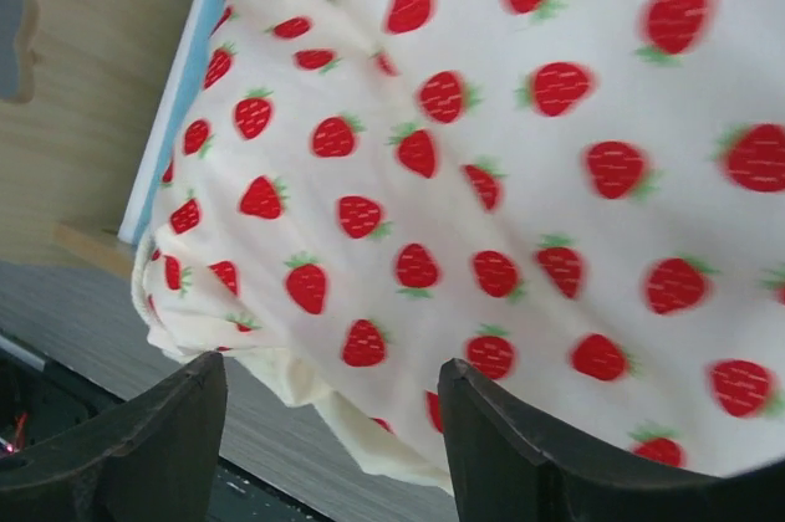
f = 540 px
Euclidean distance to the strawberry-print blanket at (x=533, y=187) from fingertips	0.078 m.
